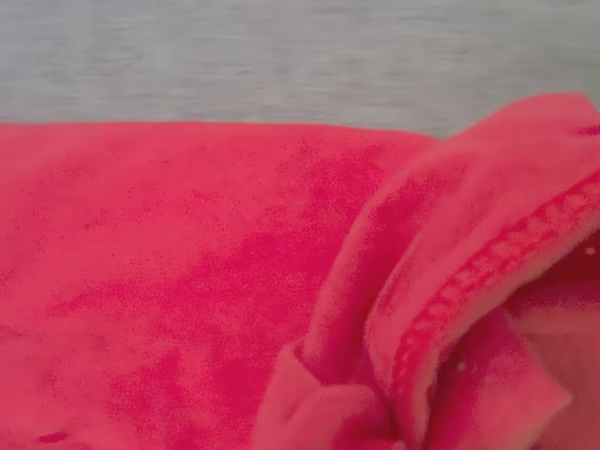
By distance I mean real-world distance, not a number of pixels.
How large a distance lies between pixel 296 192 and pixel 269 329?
4.2 centimetres

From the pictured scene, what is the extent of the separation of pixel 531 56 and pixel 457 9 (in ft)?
0.098

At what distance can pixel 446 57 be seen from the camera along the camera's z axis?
18.3cm

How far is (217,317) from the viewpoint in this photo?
172 millimetres

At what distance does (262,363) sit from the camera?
0.163 metres

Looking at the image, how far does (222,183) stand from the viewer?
0.600 ft

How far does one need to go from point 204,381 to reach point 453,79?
0.120m

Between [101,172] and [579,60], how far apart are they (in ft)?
0.503

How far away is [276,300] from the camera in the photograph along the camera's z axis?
168mm

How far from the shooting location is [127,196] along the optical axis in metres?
0.190

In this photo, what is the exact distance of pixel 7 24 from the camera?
246 mm

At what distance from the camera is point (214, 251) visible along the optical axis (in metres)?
0.178

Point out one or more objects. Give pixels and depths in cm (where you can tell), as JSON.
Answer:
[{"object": "stitched hem", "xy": [532, 235]}, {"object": "garment", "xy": [123, 291], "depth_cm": 18.2}]

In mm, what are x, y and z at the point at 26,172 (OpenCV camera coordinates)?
(-86, -15, 198)

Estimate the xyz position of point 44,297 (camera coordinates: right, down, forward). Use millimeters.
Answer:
(-78, 23, 187)
